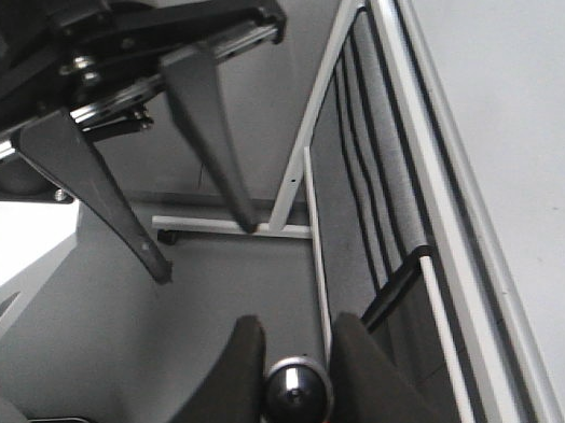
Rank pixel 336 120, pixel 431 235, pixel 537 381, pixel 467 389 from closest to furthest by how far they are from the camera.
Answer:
pixel 537 381, pixel 467 389, pixel 431 235, pixel 336 120

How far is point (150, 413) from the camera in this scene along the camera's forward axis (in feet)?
3.41

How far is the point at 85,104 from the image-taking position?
0.21 meters

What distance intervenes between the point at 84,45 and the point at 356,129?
20.87 inches

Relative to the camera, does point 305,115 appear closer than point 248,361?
No

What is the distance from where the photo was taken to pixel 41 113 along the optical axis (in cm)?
19.8

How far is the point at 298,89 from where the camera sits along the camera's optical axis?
37.42 inches

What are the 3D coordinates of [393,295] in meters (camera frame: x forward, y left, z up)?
(0.581, -0.122, -0.093)

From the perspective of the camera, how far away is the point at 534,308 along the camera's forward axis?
0.35 metres

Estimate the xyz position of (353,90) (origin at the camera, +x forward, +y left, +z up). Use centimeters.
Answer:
(71.5, -9.6, 16.4)

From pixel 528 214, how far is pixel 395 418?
326 mm

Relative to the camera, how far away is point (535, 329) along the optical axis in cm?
34.2

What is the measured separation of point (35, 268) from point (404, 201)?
34.6cm

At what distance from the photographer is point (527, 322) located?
35.1 centimetres

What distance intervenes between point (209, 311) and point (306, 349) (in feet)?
0.77

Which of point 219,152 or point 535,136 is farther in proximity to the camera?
point 535,136

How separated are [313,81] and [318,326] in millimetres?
576

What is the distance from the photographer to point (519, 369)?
1.180 ft

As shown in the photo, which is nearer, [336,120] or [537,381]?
[537,381]

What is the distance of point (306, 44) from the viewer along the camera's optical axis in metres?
0.87

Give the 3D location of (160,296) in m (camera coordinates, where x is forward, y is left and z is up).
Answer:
(1.189, 0.272, -0.190)

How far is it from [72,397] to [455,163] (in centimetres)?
88.6

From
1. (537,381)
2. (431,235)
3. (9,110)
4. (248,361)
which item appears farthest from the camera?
(431,235)
